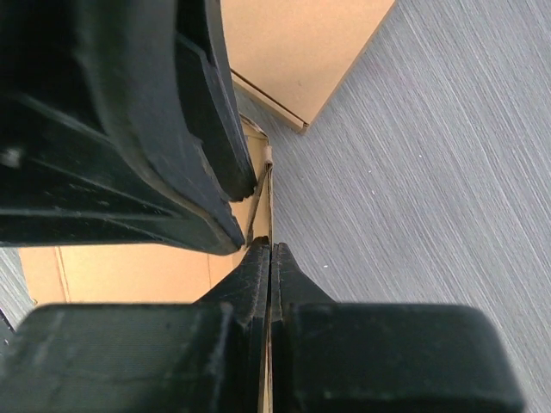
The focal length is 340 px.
I want to know how far the spot at column 190, row 104 is from the camera.
9.8 cm or so.

From this vantage point, how far off is the spot at column 108, row 271?
About 28.9 cm.

Please give distance of the spot at column 343, row 113 from the spot at column 533, row 191.
About 23.0 cm apart.

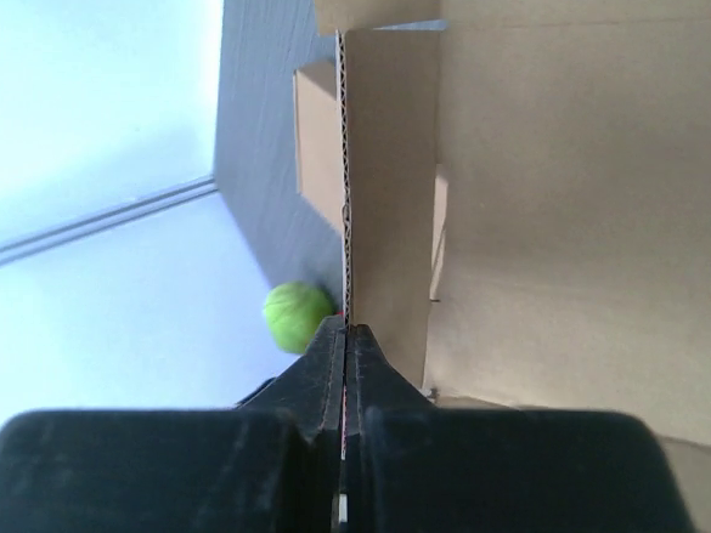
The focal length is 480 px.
I want to know how far the spot at column 80, row 250 is from the camera.
84.3 cm or so.

From this vantage point, how far off is the spot at column 150, row 142?
About 74.8 cm.

Please give distance of the spot at column 277, row 381 from the spot at column 80, row 250.
About 88.8 cm apart.

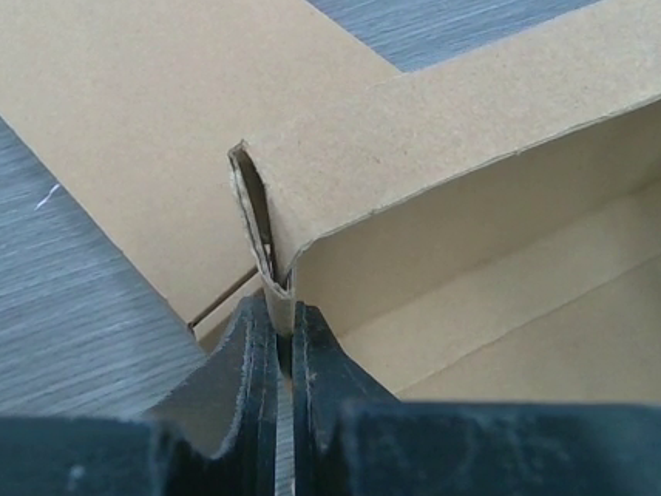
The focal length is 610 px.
I want to know how far the spot at column 99, row 50 is from the camera.
25.6 cm or so.

From this vantage point, how far off is the spot at column 96, row 275?
About 24.8 cm.

Please give distance of the spot at column 461, row 209 from the spot at column 172, row 223.
About 10.5 cm apart.

